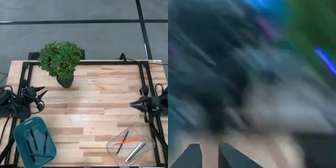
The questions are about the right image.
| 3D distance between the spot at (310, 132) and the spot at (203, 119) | 0.332 m. |
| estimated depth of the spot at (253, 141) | 0.743 m. |
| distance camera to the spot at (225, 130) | 0.796 m. |
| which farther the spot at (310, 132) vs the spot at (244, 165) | The spot at (310, 132). |
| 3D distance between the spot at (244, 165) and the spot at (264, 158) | 0.596 m. |
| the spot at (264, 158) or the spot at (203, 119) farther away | The spot at (203, 119). |
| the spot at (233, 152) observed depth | 0.093 m. |
